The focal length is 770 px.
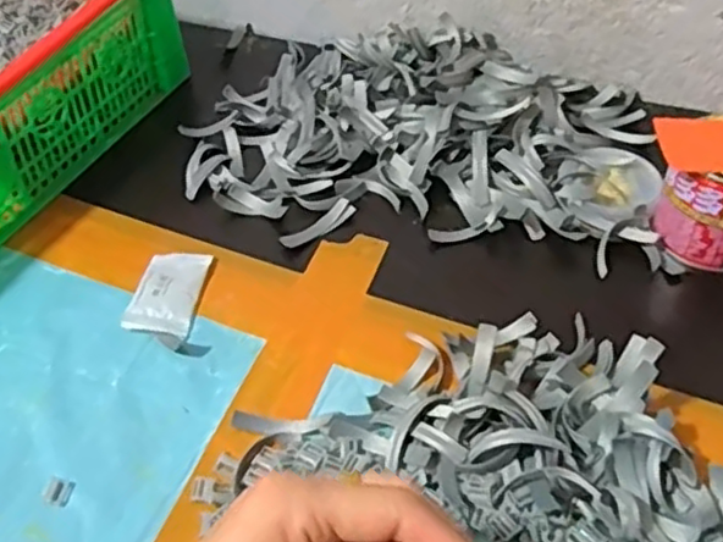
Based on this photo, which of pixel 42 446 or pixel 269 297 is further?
pixel 269 297

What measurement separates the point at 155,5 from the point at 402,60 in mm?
198

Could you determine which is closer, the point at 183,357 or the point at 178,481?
the point at 178,481

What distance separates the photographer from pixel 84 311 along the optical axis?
471mm

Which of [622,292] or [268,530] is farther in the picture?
[622,292]

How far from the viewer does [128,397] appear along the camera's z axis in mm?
429

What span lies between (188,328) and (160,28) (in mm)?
274

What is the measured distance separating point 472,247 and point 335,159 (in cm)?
12.0

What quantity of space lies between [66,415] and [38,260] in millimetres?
131

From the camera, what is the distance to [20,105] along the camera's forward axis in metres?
0.493

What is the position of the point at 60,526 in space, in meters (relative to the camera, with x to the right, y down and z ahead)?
(-0.148, 0.124, 0.382)

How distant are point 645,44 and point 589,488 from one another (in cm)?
35.5

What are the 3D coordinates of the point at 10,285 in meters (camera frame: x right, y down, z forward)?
(-0.227, 0.008, 0.488)

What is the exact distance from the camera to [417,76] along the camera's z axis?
0.559m

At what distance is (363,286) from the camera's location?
48.4cm

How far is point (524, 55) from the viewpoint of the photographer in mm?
612

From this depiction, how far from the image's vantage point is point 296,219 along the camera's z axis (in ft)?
1.704

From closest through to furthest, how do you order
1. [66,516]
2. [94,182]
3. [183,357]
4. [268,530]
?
1. [268,530]
2. [66,516]
3. [183,357]
4. [94,182]

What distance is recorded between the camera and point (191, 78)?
643 millimetres

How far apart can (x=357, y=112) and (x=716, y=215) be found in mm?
253

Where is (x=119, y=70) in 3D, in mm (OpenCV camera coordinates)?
(-187, -155, 572)

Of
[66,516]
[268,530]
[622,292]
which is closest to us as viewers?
[268,530]

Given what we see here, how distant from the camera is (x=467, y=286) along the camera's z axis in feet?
1.618
